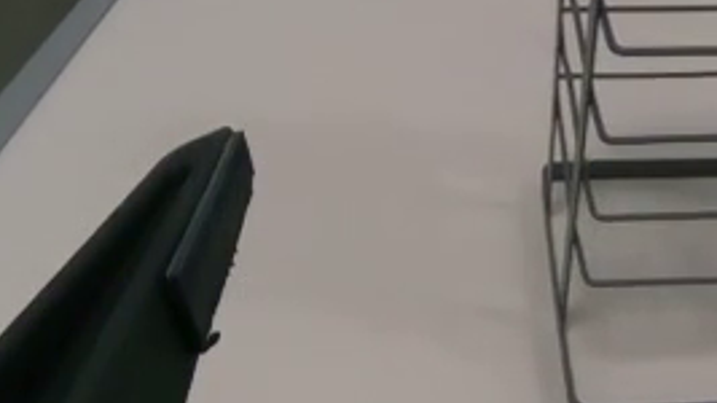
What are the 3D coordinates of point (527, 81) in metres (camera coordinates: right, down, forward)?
(0.096, -0.067, 0.492)

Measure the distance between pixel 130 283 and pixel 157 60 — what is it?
460 mm

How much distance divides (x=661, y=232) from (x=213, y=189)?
0.304 metres

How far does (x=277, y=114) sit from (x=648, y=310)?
23.4 centimetres

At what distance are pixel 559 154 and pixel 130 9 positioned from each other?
1.006ft

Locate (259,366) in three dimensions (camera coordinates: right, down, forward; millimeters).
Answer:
(-38, 66, 360)

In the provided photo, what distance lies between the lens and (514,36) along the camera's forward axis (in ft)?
1.740

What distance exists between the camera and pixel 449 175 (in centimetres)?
43.6

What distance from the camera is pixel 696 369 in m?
0.323

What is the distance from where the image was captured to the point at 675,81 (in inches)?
18.62

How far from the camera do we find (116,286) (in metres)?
0.105

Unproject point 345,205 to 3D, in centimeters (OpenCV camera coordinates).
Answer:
(-0.5, 0.3, 42.7)

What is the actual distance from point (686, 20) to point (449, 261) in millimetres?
253

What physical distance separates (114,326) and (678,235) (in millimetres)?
331

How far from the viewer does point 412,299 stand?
1.233 feet

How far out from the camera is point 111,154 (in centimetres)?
48.0

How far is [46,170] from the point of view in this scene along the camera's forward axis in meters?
0.476

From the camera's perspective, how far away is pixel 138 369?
0.098 meters

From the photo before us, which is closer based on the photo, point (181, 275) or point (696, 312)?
point (181, 275)
